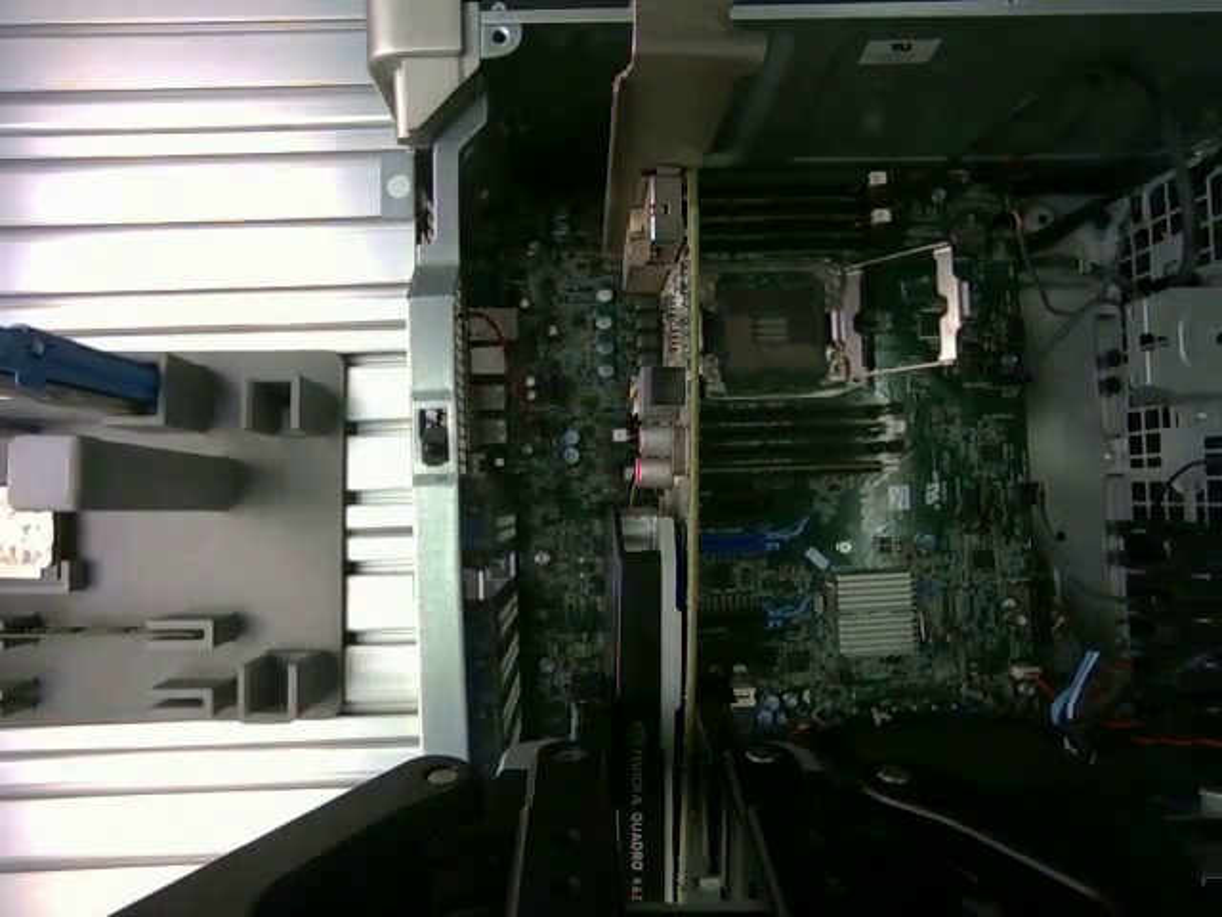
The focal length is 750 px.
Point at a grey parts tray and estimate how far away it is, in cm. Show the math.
Pixel: (243, 581)
Edges: (172, 404), (172, 719)
Apparent span = 719 - 404 = 315 px
True span ~ 16.9 cm
Depth = focal length * true span / apparent span = 750 * 16.9 / 315 = 40.2 cm
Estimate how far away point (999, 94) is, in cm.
35.2
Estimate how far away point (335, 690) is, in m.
0.421
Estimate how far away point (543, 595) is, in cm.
41.1
